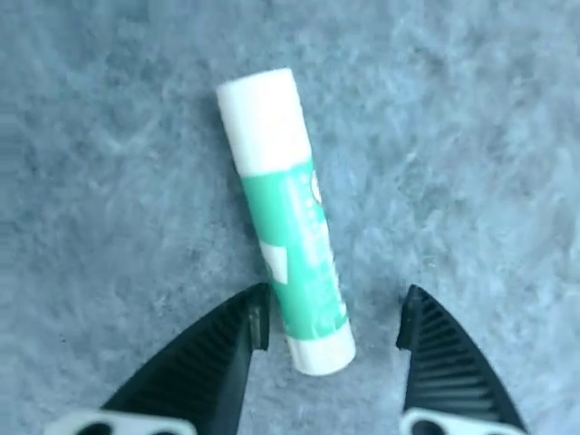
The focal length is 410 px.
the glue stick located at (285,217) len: 3 in
